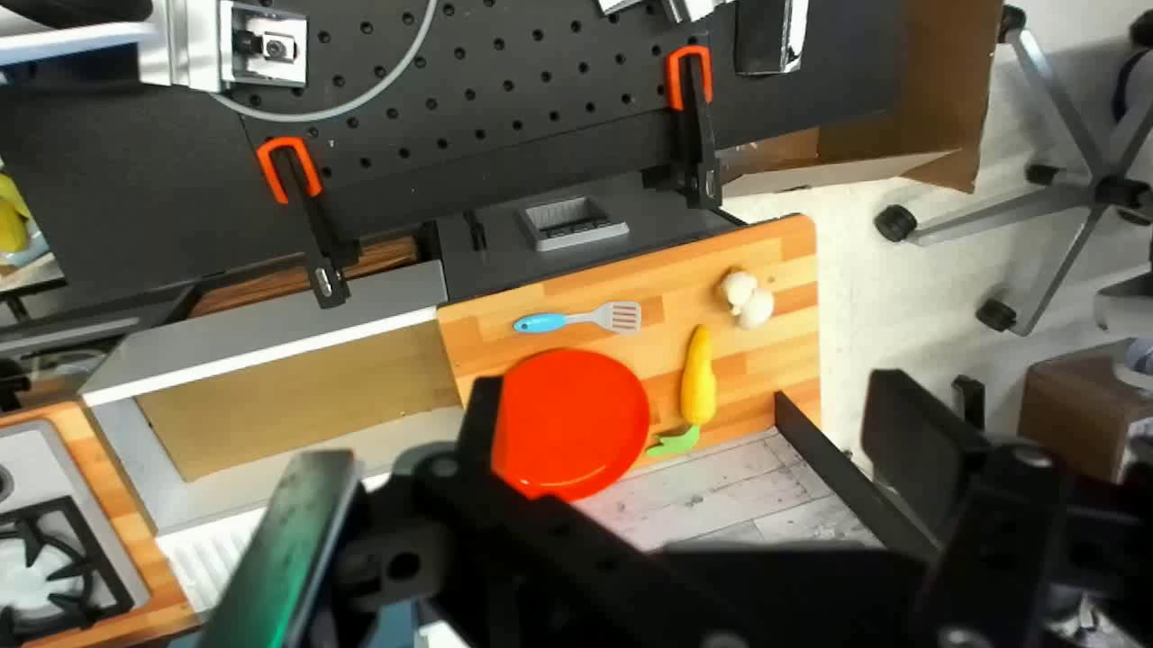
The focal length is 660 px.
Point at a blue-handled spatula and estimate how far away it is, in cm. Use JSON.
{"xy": [577, 319], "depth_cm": 67.1}
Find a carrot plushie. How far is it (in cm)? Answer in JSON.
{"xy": [700, 382], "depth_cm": 73.0}
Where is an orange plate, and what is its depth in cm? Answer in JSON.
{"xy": [577, 423], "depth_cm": 71.8}
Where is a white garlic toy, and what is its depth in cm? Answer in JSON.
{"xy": [748, 298], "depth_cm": 70.8}
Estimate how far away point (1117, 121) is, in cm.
162.4
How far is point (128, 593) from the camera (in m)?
0.66
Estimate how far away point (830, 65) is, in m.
0.50
